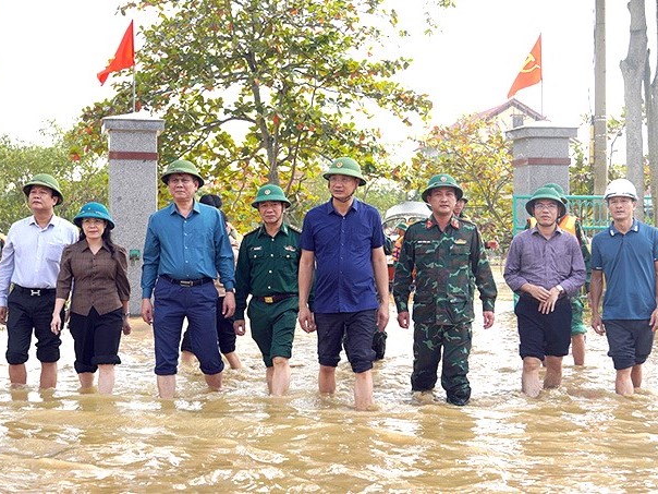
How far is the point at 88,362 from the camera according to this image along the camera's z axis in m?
7.88

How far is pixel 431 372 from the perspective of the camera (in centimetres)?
796

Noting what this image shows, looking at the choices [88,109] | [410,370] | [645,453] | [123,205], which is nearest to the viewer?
[645,453]

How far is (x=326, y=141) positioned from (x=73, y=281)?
27.7 feet

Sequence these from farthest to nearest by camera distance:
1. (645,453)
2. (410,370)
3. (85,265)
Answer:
1. (410,370)
2. (85,265)
3. (645,453)

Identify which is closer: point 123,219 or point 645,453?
point 645,453

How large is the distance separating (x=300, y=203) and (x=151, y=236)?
9.56 metres

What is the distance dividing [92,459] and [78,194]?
3515 cm

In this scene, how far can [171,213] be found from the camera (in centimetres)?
763

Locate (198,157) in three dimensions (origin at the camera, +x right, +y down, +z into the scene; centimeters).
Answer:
(-220, -151, 1676)

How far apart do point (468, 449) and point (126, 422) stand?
2.26 meters

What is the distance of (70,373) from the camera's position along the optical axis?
31.5 ft

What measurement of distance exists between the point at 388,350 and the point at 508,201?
18.8 m

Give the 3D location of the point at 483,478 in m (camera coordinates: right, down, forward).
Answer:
(0.82, 1.22, 5.26)

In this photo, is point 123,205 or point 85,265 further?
point 123,205

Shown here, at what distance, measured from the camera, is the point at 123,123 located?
45.2 feet

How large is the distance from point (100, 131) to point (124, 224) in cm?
298

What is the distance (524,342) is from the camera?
8.04 metres

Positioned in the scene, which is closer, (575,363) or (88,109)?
(575,363)

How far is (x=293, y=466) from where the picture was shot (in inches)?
216

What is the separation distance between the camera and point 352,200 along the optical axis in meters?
7.34

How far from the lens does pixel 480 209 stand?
100ft

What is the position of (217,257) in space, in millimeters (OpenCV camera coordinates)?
(-870, 85, 7740)
